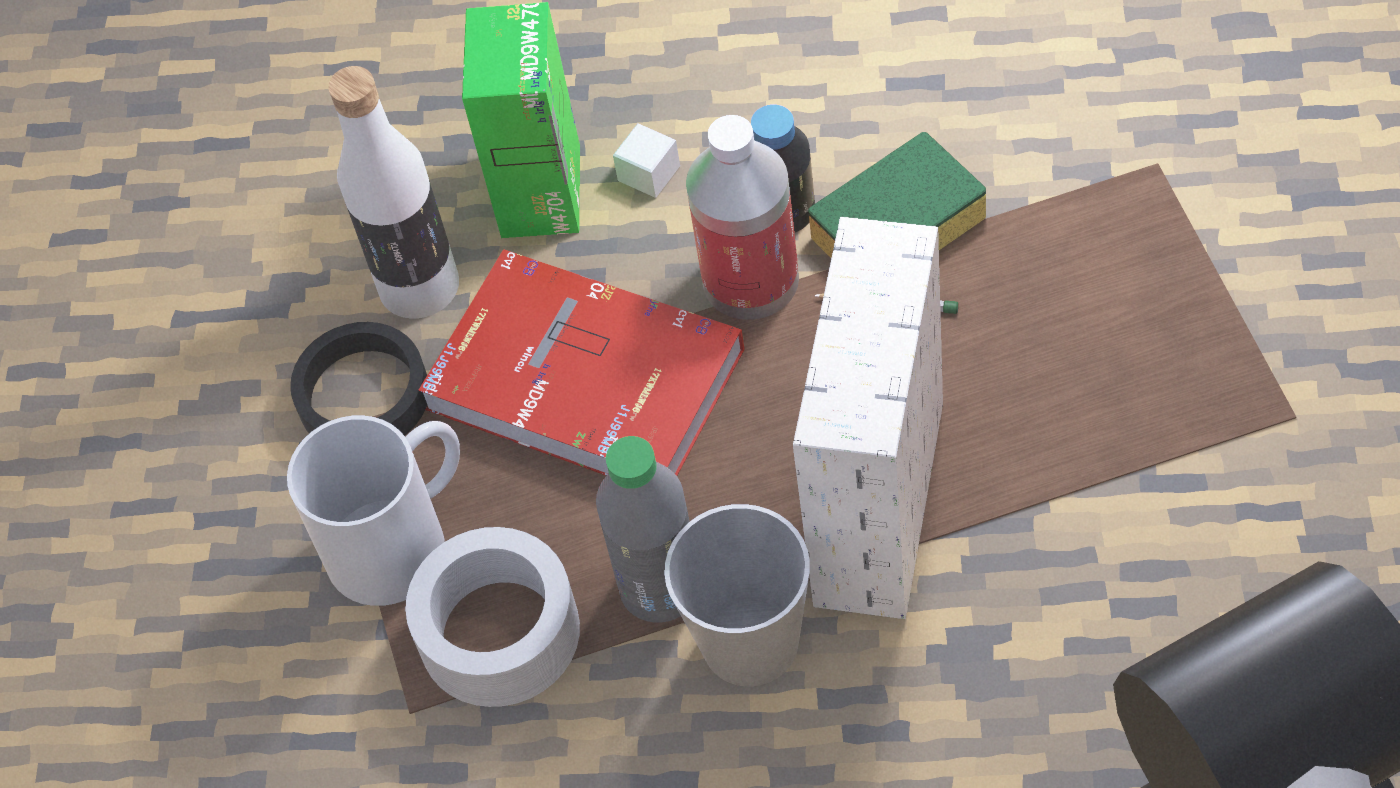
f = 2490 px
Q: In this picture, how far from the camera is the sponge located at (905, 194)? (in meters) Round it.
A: roughly 1.8 meters
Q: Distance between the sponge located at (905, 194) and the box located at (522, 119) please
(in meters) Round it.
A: roughly 0.3 meters
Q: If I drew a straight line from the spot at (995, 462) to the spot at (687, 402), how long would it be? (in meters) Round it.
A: roughly 0.2 meters
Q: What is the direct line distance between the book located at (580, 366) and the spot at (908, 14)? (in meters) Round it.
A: roughly 0.4 meters
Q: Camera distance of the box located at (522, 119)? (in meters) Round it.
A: roughly 1.7 meters
